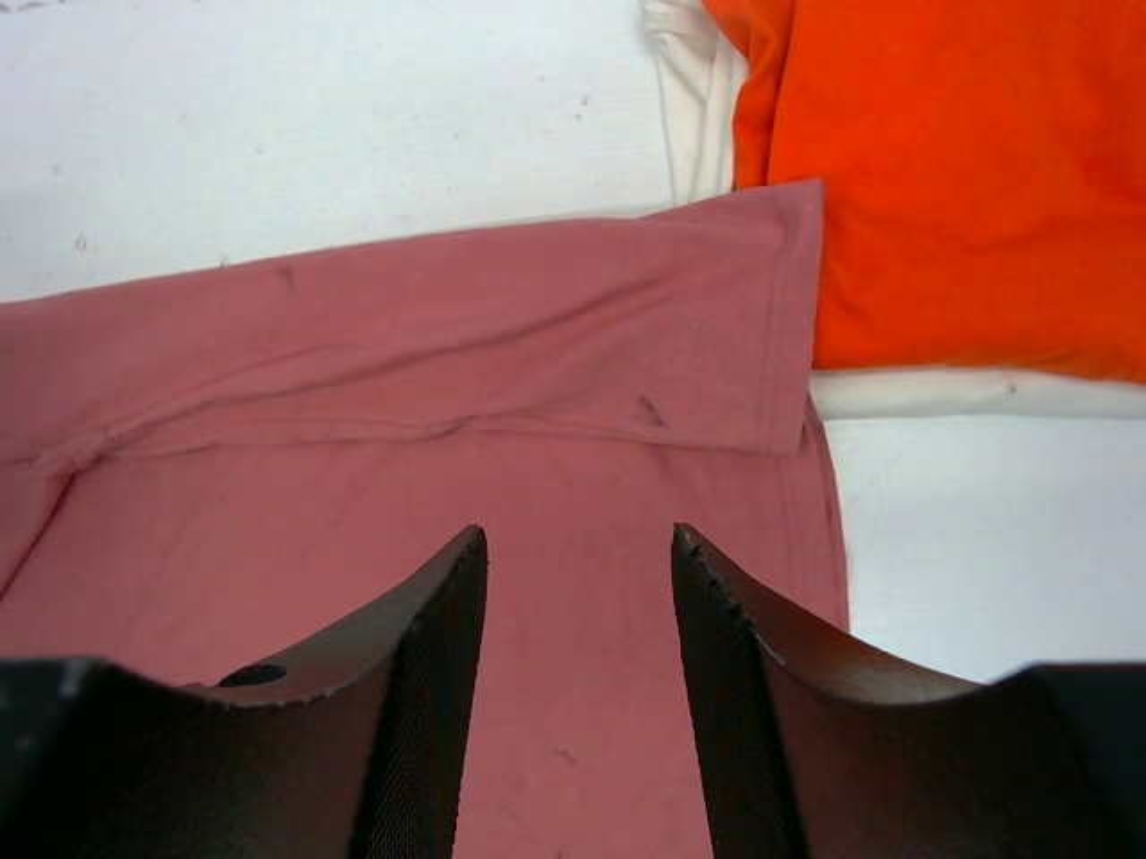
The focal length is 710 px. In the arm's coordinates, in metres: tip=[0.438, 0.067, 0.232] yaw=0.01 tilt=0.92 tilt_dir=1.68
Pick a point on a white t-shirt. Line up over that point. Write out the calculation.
White t-shirt: at (690, 90)
Going straight down, the gripper lands at: (643, 489)
Error right in the picture ~ 0.026 m
Error up in the picture ~ 0.204 m
Picture right, in the arm's axes = (cos(yaw), sin(yaw)) = (cos(0.01), sin(0.01)) = (1.000, 0.010)
Picture up, in the arm's axes = (-sin(yaw), cos(yaw)) = (-0.010, 1.000)
Move = error right * picture right + error up * picture up = 0.026 * (1.000, 0.010) + 0.204 * (-0.010, 1.000) = (0.024, 0.204) m
New position = tip + move = (0.438, 0.067) + (0.024, 0.204) = (0.462, 0.271) m
Distance to move = sqrt(0.024**2 + 0.204**2) = 0.205 m
Lined up before moving (within 0.02 m)? 0.205 >= 0.02, so no
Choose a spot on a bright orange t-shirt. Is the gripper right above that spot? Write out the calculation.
Bright orange t-shirt: at (967, 178)
Going straight down, the gripper lands at: (643, 489)
Error right in the picture ~ 0.142 m
Error up in the picture ~ 0.136 m
Picture right, in the arm's axes = (cos(yaw), sin(yaw)) = (cos(0.01), sin(0.01)) = (1.000, 0.010)
Picture up, in the arm's axes = (-sin(yaw), cos(yaw)) = (-0.010, 1.000)
Move = error right * picture right + error up * picture up = 0.142 * (1.000, 0.010) + 0.136 * (-0.010, 1.000) = (0.141, 0.137) m
New position = tip + move = (0.438, 0.067) + (0.141, 0.137) = (0.579, 0.204) m
Distance to move = sqrt(0.141**2 + 0.137**2) = 0.197 m
Lined up (within 0.02 m)? 0.197 >= 0.02, so no
